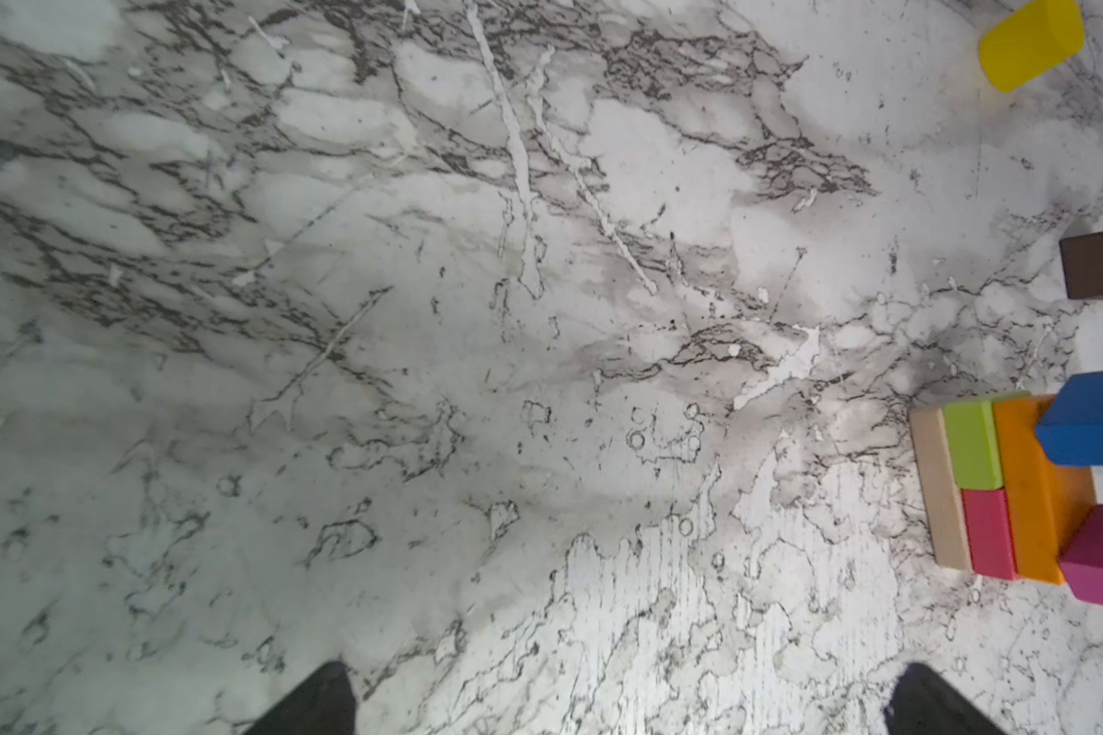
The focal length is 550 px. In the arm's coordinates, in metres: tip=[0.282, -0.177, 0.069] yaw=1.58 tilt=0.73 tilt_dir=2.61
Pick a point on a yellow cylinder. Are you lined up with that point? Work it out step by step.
Yellow cylinder: at (1039, 35)
Where the gripper would land if lowered vertically: (518, 609)
Error right in the picture ≈ 0.224 m
Error up in the picture ≈ 0.214 m
Picture right, in the arm's axes = (cos(yaw), sin(yaw)) = (cos(1.58), sin(1.58)) = (-0.009, 1.000)
Picture up, in the arm's axes = (-sin(yaw), cos(yaw)) = (-1.000, -0.009)
Move = error right × picture right + error up × picture up = 0.224 × (-0.009, 1.000) + 0.214 × (-1.000, -0.009) = (-0.216, 0.222) m
New position = tip + move = (0.282, -0.177) + (-0.216, 0.222) = (0.066, 0.045) m
Length of the move = √((-0.216)² + 0.222²) = 0.310 m
Lined up (within 0.02 m)? 0.310 ≥ 0.02, so no
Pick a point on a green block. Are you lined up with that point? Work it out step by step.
Green block: at (969, 416)
Where the gripper would land if lowered vertically: (518, 609)
Error right in the picture ≈ 0.157 m
Error up in the picture ≈ 0.052 m
Picture right, in the arm's axes = (cos(yaw), sin(yaw)) = (cos(1.58), sin(1.58)) = (-0.009, 1.000)
Picture up, in the arm's axes = (-sin(yaw), cos(yaw)) = (-1.000, -0.009)
Move = error right × picture right + error up × picture up = 0.157 × (-0.009, 1.000) + 0.052 × (-1.000, -0.009) = (-0.053, 0.157) m
New position = tip + move = (0.282, -0.177) + (-0.053, 0.157) = (0.229, -0.020) m
Length of the move = √((-0.053)² + 0.157²) = 0.166 m
Lined up (within 0.02 m)? 0.166 ≥ 0.02, so no
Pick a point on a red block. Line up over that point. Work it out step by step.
Red block: at (990, 540)
Where the gripper would land if lowered vertically: (518, 609)
Error right in the picture ≈ 0.165 m
Error up in the picture ≈ 0.010 m
Picture right, in the arm's axes = (cos(yaw), sin(yaw)) = (cos(1.58), sin(1.58)) = (-0.009, 1.000)
Picture up, in the arm's axes = (-sin(yaw), cos(yaw)) = (-1.000, -0.009)
Move = error right × picture right + error up × picture up = 0.165 × (-0.009, 1.000) + 0.010 × (-1.000, -0.009) = (-0.011, 0.165) m
New position = tip + move = (0.282, -0.177) + (-0.011, 0.165) = (0.271, -0.012) m
Length of the move = √((-0.011)² + 0.165²) = 0.165 m
Lined up already (within 0.02 m)? 0.165 ≥ 0.02, so no
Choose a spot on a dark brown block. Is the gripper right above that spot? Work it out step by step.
Dark brown block: at (1095, 255)
Where the gripper would land if lowered vertically: (518, 609)
Error right in the picture ≈ 0.283 m
Error up in the picture ≈ 0.131 m
Picture right, in the arm's axes = (cos(yaw), sin(yaw)) = (cos(1.58), sin(1.58)) = (-0.009, 1.000)
Picture up, in the arm's axes = (-sin(yaw), cos(yaw)) = (-1.000, -0.009)
Move = error right × picture right + error up × picture up = 0.283 × (-0.009, 1.000) + 0.131 × (-1.000, -0.009) = (-0.134, 0.282) m
New position = tip + move = (0.282, -0.177) + (-0.134, 0.282) = (0.148, 0.105) m
Length of the move = √((-0.134)² + 0.282²) = 0.312 m
Lined up (within 0.02 m)? 0.312 ≥ 0.02, so no
